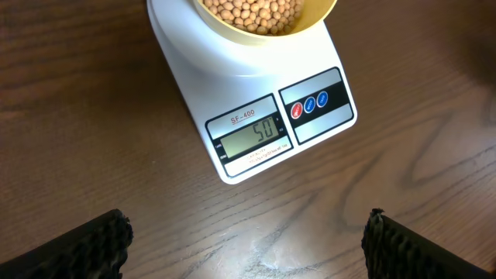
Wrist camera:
1. Left or right: which way must the jaws travel to line up with the scale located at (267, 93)?
right
2. State the up/down offset of the scale from the gripper's pointing line in the end effector's frame. [millimetres] A rough figure will do.
up 10
3. By how much should the gripper move forward to bring its tips level with the scale? [millimetres] A rough figure will do.
152
